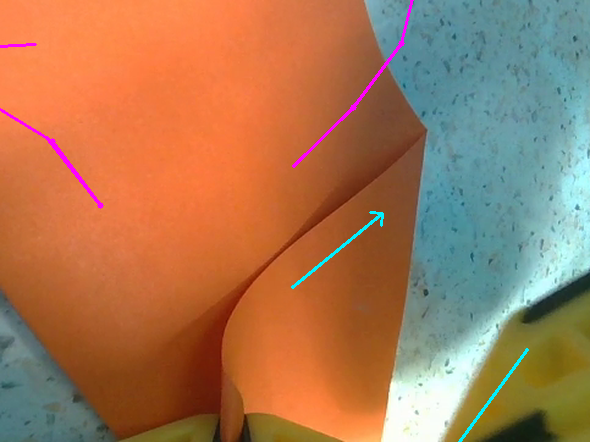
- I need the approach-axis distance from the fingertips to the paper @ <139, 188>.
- Around 1.2 centimetres
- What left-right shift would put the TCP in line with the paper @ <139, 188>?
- Left by 1.6 centimetres
